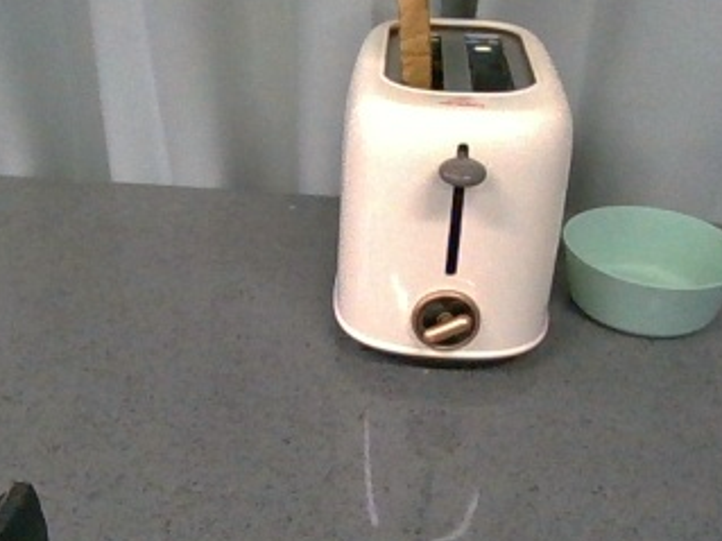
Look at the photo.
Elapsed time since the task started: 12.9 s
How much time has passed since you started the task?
12.9 seconds have passed since I started the task.

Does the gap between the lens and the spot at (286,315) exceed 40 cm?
yes

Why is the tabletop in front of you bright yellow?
It isn't yellow; it's grey.

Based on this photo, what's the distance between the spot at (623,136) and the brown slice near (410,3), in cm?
about 27.5 cm

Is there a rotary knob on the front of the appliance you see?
Yes, there is.

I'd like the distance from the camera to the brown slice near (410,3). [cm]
about 54.4 cm

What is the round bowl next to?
The bowl is next to the toaster.

